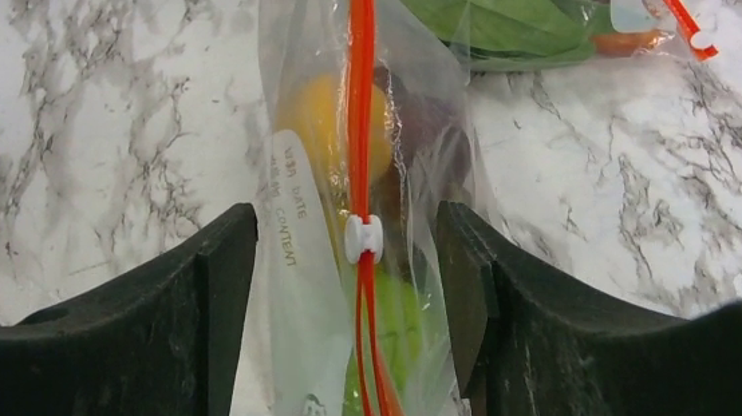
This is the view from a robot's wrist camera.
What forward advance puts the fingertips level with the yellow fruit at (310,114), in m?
0.061 m
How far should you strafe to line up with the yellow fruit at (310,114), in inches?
Left by 0.6 in
